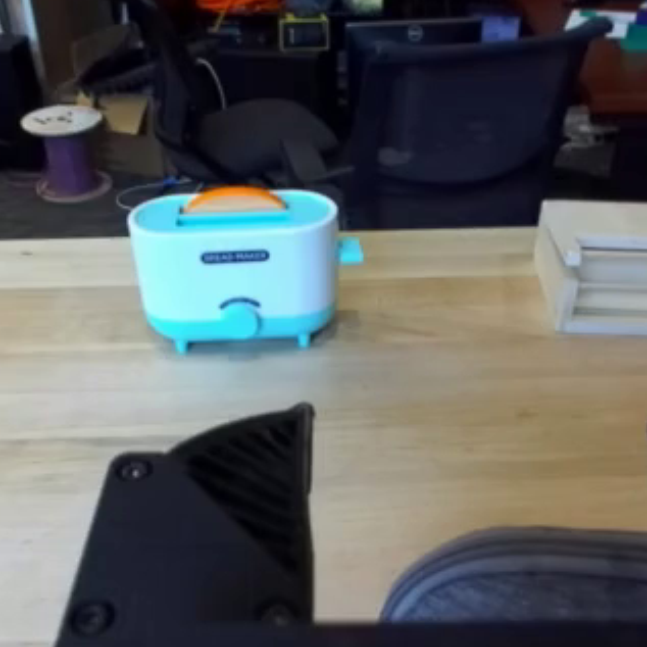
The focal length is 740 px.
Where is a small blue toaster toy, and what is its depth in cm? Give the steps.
Pixel: (237, 247)
Edges: (242, 189), (249, 338)
Apparent size = sqrt((249 - 242)**2 + (338 - 189)**2) = 149 px
Real size ~ 9.8 cm
Depth = focal length * real size / apparent size = 740 * 9.8 / 149 = 48.7 cm
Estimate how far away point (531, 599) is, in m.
0.248
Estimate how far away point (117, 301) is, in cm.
57.8
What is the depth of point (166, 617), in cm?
10.2
